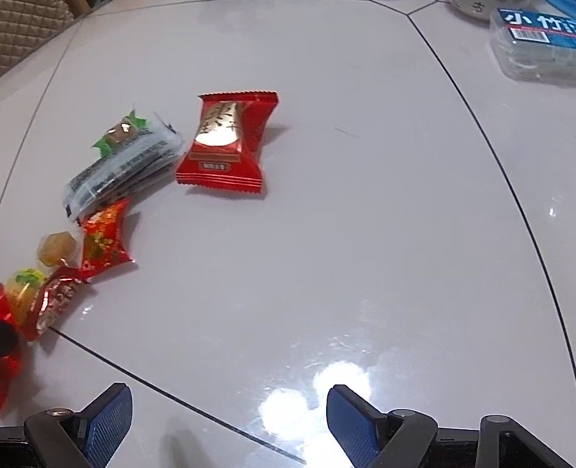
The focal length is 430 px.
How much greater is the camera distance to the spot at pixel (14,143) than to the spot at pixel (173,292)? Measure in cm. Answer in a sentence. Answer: Depth-wise, the spot at pixel (14,143) exceeds the spot at pixel (173,292) by 13.3 cm.
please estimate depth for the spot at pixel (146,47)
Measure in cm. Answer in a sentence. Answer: The spot at pixel (146,47) has a depth from the camera of 39.3 cm.
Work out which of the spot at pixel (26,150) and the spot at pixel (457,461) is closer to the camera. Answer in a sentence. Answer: Between the spot at pixel (26,150) and the spot at pixel (457,461), the lens is nearest to the spot at pixel (457,461).
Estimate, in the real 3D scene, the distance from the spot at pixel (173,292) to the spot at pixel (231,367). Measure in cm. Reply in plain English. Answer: Straight-line distance, the spot at pixel (173,292) to the spot at pixel (231,367): 5.6 cm.
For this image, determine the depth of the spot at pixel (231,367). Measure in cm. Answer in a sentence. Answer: The z-distance from the camera to the spot at pixel (231,367) is 19.6 cm.
